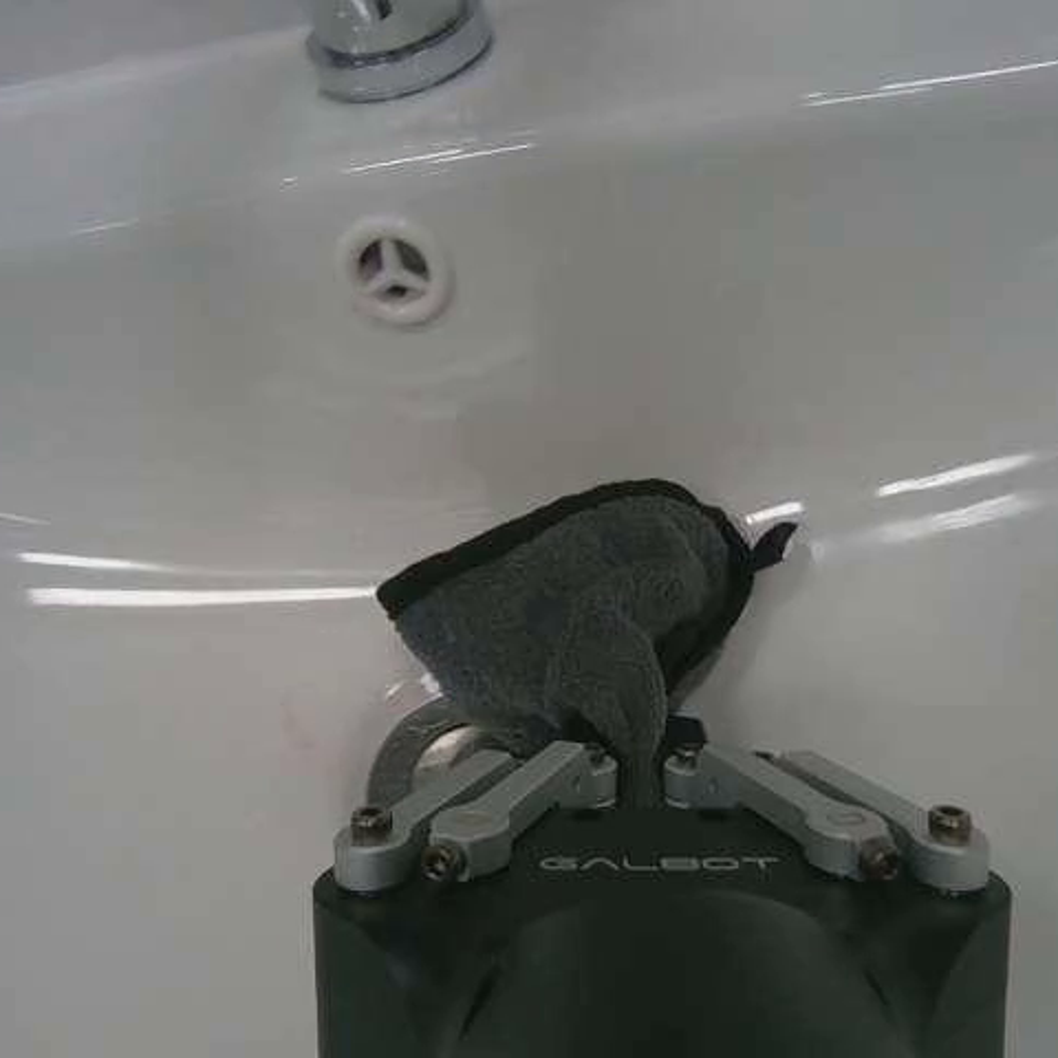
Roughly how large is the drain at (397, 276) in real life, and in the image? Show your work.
Actual size ≈ 2.7 cm
Edge pixels: (370, 218), (419, 322)
Size in pixels = √((419 - 370)² + (322 - 218)²) = 115 px
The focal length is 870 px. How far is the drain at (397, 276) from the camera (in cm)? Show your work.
Distance from the camera = focal length × actual size / size in pixels = 870 × 2.7 / 115 = 20.4 cm
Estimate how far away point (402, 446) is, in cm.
24.1
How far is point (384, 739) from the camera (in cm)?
24.1
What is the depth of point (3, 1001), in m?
0.220
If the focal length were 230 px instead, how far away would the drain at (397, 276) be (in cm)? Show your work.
Distance from the camera = focal length × actual size / size in pixels = 230 × 2.7 / 115 = 5.4 cm
